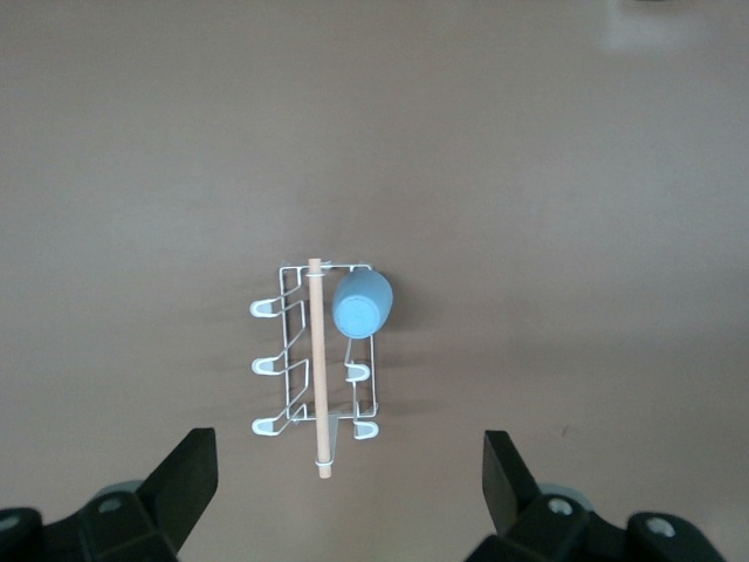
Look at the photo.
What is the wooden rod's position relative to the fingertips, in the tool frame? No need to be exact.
Head 6 cm left, 5 cm up and 34 cm forward.

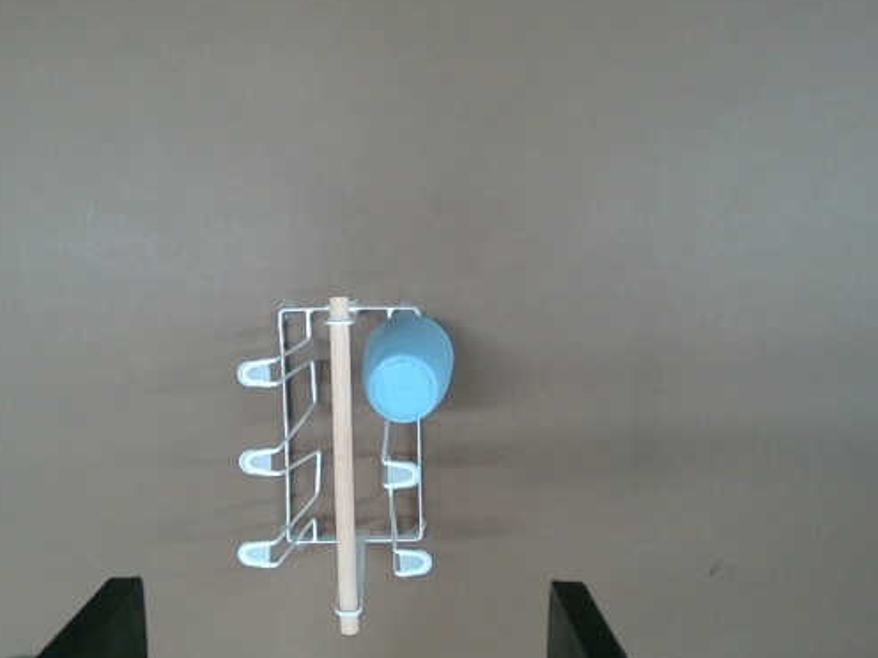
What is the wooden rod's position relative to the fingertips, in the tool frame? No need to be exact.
Head 3 cm left, 7 cm up and 32 cm forward.

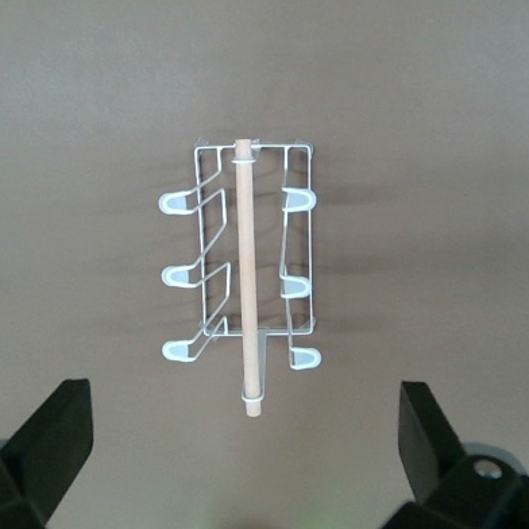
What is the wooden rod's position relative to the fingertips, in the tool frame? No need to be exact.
Head 2 cm left, 10 cm up and 27 cm forward.

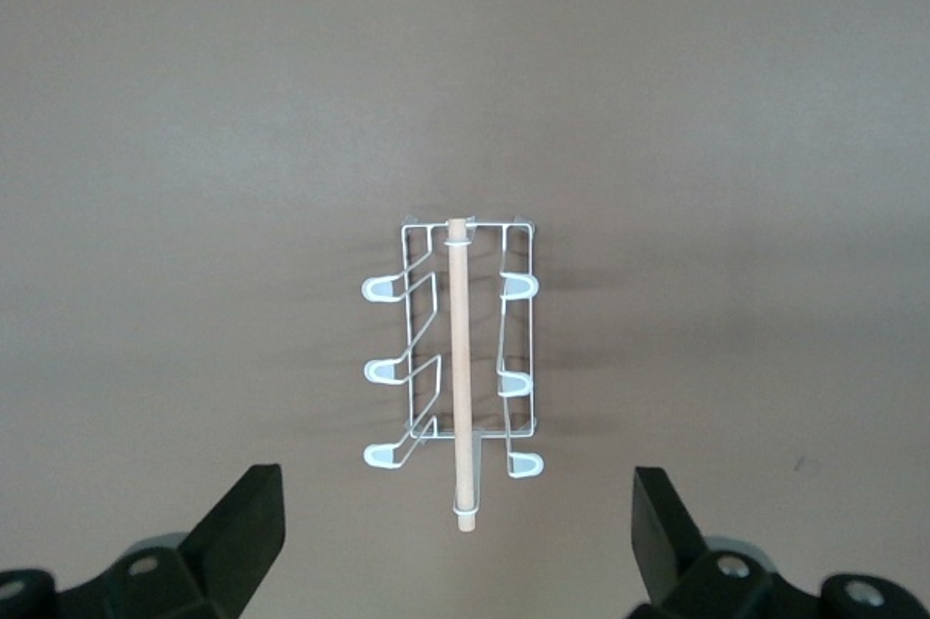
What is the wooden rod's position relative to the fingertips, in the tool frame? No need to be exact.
Head 2 cm left, 8 cm up and 28 cm forward.

